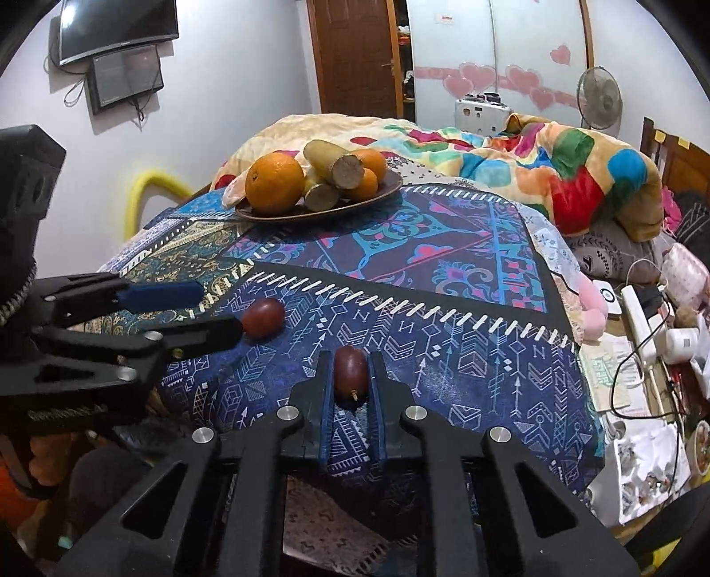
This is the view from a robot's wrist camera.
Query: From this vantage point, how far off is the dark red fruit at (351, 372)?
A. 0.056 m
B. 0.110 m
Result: B
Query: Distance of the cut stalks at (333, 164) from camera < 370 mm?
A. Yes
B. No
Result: A
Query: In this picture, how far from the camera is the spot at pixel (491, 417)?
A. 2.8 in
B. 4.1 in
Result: B
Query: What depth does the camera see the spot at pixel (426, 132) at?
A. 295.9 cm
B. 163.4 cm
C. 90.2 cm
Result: C
